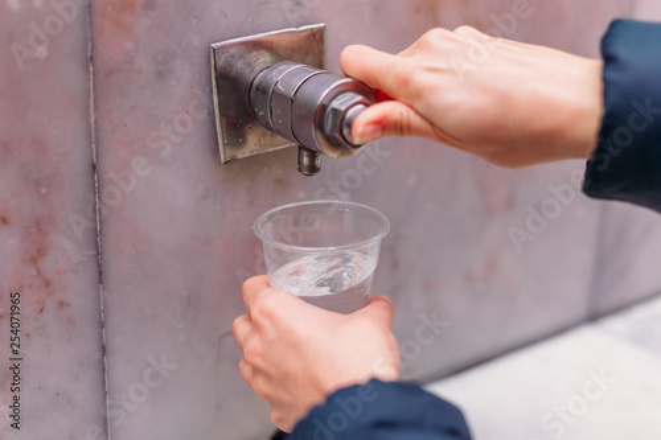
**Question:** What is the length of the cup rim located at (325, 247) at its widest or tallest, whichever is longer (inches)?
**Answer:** 2.9 inches

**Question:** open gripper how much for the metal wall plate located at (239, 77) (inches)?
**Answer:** 3.1 inches

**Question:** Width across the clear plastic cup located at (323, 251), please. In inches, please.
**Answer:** 2.7 inches

